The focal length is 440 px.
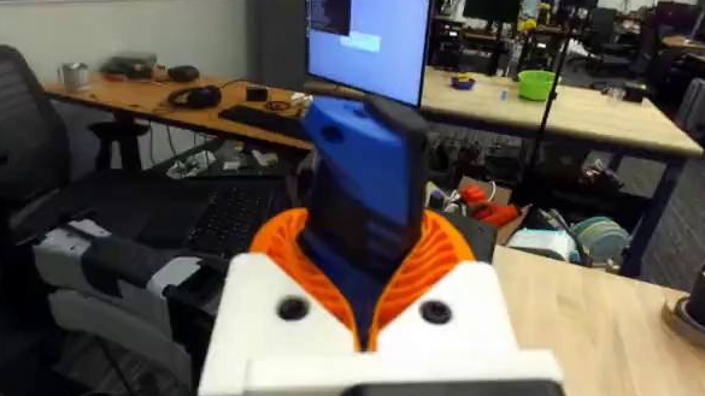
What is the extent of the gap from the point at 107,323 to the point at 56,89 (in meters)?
1.72

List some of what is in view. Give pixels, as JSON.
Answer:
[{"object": "screwdriver", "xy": [362, 193]}]

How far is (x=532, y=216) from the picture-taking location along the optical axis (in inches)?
45.50

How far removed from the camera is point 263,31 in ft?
10.39

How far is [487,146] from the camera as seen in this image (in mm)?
3301

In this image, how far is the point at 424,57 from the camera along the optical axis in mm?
1383

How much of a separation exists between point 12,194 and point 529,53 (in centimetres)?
278.1

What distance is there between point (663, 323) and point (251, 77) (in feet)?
10.27

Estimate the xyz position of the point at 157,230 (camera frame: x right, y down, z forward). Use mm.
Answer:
(-373, 62, 840)

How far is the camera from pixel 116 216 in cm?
151.0

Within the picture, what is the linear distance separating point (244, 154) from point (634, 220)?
7.824 ft

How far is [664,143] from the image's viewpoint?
2063 mm

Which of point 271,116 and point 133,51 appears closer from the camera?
point 271,116

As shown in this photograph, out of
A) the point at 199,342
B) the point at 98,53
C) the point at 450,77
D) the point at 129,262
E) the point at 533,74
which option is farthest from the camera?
the point at 450,77

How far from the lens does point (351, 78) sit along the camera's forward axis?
5.285 ft

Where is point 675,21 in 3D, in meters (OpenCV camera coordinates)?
(4.105, -2.258, 5.560)

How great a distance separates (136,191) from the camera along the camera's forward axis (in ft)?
5.49

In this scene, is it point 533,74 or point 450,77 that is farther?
point 450,77
